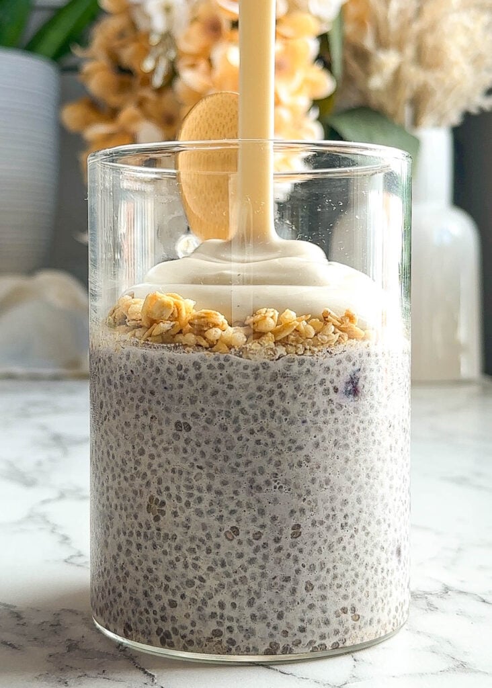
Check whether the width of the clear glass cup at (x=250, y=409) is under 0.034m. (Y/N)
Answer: N.
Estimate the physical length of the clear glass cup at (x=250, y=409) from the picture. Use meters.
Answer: 0.129m.
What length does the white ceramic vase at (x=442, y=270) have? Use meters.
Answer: 0.154m.
